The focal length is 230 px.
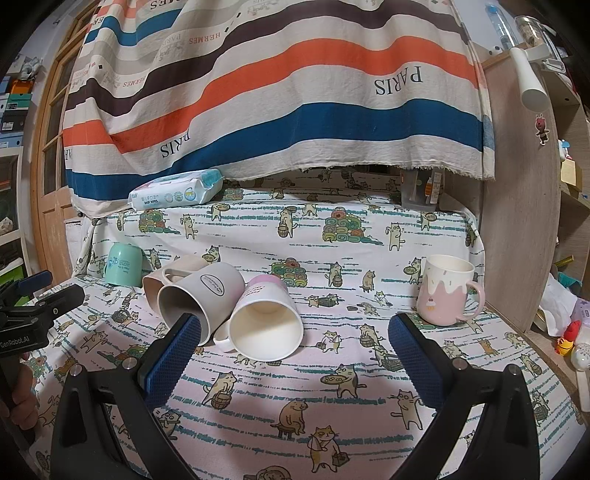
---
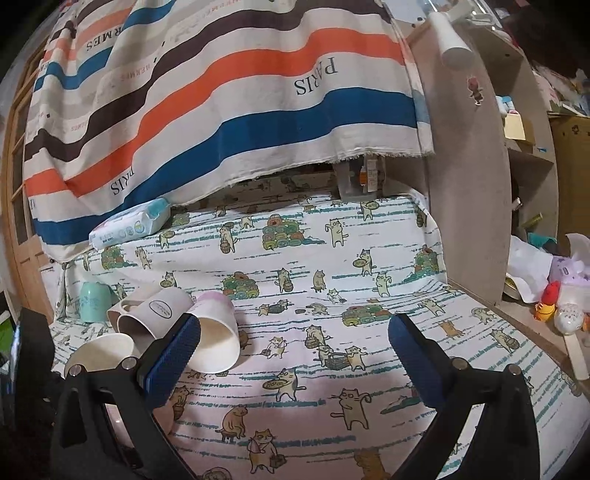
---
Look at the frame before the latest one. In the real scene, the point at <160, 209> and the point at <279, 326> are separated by 35.2 cm, point to point.
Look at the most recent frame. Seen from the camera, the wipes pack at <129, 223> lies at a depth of 37.8 cm.
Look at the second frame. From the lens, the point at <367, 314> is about 31.8 cm away.
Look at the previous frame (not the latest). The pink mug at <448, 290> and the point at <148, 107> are 68.8 cm apart.
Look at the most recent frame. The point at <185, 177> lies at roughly 42.0 cm from the camera.
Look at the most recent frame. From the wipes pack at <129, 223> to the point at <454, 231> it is 63.6 cm.
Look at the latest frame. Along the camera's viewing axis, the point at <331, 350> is 25.4 cm out.
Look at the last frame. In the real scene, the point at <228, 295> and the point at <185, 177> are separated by 26.2 cm, point to point.
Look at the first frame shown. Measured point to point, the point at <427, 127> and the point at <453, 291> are 25.4 cm apart.
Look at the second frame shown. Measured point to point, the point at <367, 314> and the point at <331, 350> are 9.4 cm apart.
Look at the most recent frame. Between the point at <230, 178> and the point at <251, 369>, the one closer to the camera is the point at <251, 369>.
